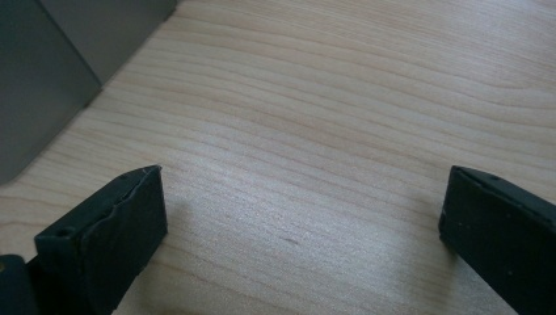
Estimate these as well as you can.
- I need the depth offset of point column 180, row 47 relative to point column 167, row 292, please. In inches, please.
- ~1.8 in
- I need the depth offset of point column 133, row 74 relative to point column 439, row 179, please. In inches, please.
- ~0.8 in
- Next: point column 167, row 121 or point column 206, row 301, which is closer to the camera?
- Point column 206, row 301
